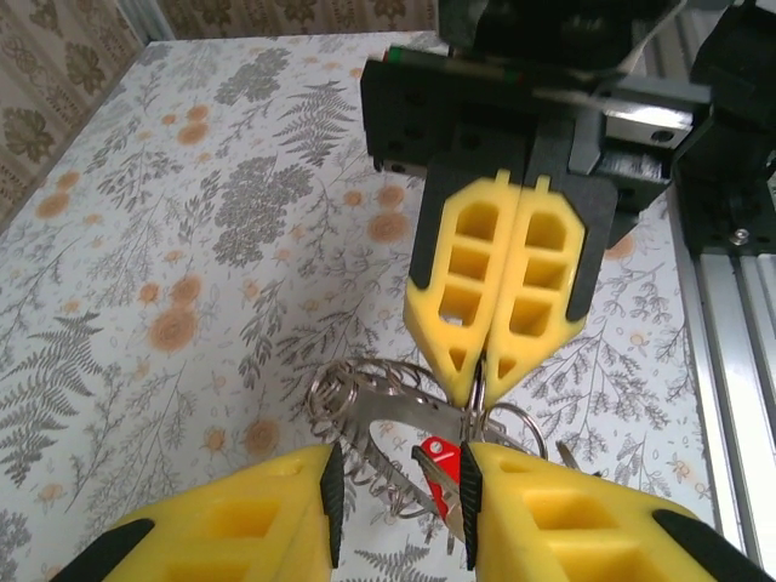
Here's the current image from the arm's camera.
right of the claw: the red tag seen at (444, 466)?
yep

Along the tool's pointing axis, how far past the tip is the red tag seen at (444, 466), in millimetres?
The red tag seen at (444, 466) is 38 mm ahead.

